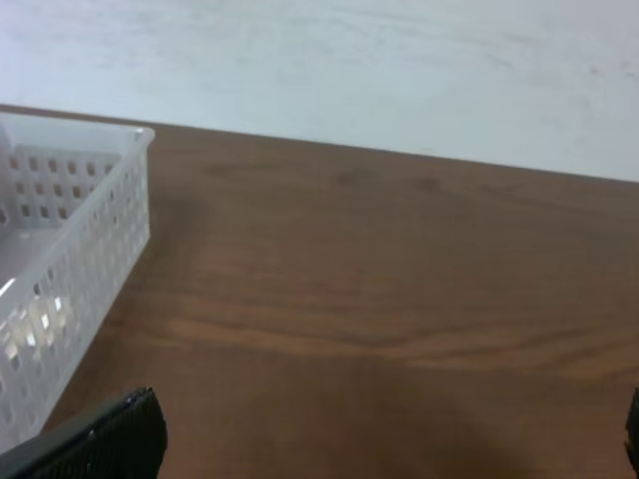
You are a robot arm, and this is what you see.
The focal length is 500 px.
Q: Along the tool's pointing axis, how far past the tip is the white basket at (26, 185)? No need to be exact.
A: 28 cm
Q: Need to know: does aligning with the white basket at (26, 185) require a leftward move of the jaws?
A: yes
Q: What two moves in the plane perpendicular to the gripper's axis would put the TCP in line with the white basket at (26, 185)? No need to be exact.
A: 27 cm left, then 4 cm down
